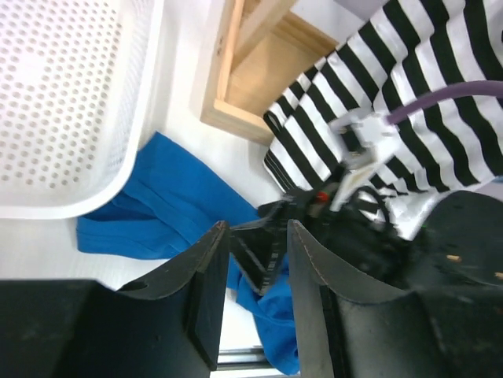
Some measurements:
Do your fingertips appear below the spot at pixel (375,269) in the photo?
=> no
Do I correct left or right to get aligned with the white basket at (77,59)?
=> left
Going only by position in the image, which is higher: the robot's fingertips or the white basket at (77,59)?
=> the white basket at (77,59)
